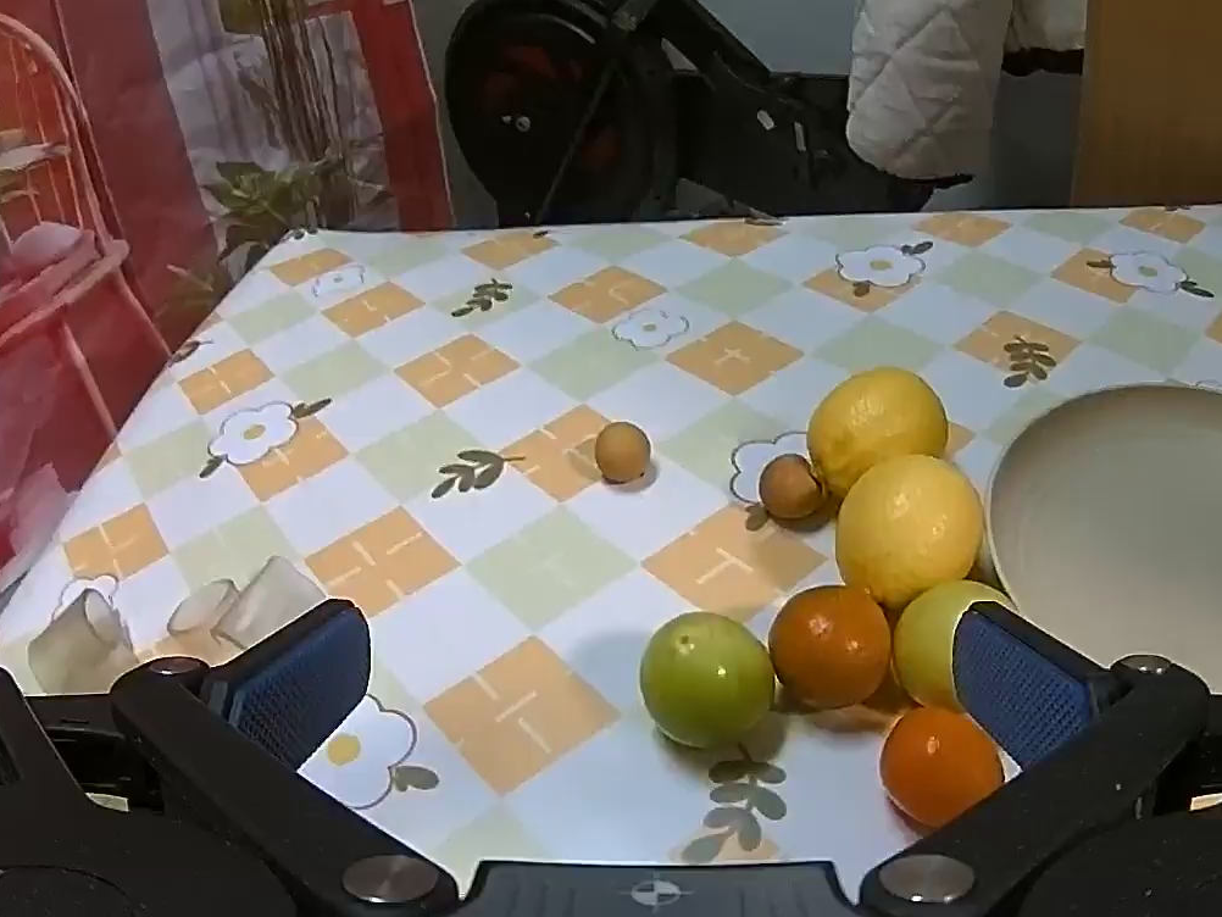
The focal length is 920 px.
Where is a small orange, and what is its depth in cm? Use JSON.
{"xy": [832, 629], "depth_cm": 30.0}
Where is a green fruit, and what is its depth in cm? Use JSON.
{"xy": [703, 668], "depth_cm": 28.7}
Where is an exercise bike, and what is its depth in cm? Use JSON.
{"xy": [573, 112], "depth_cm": 138.1}
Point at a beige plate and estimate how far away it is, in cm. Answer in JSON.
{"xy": [1190, 526], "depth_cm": 35.0}
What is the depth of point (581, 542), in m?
0.396
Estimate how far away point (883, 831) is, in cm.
27.2
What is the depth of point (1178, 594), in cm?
32.4
